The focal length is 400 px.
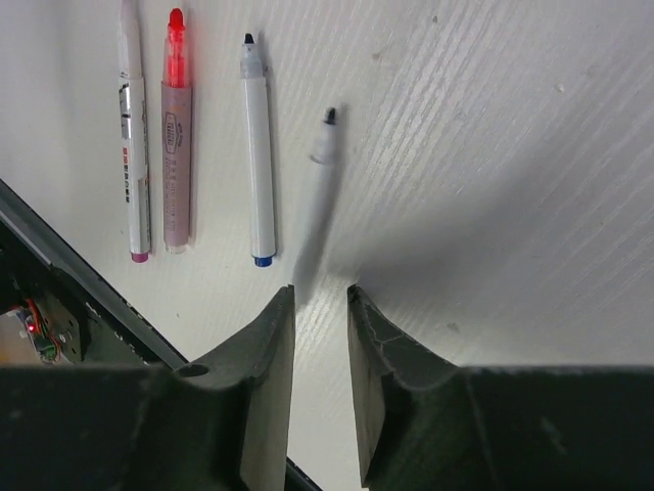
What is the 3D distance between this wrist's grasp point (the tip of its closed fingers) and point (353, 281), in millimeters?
12

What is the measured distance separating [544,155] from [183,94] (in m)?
0.126

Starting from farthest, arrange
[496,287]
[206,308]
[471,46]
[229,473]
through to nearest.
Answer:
[206,308] > [496,287] > [471,46] > [229,473]

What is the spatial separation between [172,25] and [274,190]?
2.65 inches

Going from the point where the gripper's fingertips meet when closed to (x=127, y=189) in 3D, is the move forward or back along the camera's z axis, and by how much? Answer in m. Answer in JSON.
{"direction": "forward", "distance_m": 0.043}

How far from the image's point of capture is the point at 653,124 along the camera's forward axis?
85 millimetres

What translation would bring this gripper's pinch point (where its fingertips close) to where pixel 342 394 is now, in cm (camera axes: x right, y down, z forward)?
(0.9, 4.9, 3.0)

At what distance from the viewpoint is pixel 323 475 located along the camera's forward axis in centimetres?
21.7

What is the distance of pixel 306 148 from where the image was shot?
0.137 metres

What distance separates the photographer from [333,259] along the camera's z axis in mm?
150

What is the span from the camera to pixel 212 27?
0.451ft

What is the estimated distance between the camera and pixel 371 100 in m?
0.117

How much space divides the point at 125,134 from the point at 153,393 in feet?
0.567

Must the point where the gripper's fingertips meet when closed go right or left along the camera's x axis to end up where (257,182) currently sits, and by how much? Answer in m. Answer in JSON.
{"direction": "left", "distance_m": 0.024}

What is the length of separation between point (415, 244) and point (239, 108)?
8.0cm

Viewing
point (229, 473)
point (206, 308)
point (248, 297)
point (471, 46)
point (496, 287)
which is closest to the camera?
point (229, 473)

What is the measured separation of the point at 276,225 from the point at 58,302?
249 mm

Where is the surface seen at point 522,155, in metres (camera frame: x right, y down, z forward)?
(0.050, -0.023, 0.101)

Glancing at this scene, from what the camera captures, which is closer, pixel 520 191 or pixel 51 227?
pixel 520 191

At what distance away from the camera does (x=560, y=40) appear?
88 millimetres

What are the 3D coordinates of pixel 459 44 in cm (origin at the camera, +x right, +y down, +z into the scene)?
(3.3, -5.0, 9.9)

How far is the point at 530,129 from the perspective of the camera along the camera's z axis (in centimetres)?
9.7

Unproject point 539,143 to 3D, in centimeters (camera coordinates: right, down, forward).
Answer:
(5.2, -2.5, 9.8)

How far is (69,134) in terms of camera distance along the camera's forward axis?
219 mm

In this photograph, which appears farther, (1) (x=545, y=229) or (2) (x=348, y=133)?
(2) (x=348, y=133)

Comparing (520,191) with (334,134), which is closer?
(520,191)

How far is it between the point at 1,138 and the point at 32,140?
4.6 cm
